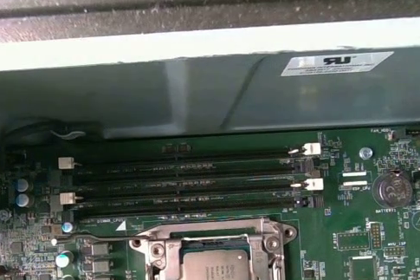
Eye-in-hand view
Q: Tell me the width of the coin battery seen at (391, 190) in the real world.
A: 2.3 centimeters
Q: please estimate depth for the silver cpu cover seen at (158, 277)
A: 20.6 centimeters
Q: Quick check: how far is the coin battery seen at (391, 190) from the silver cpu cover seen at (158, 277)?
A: 15.2 centimeters
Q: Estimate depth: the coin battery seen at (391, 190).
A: 20.8 centimeters
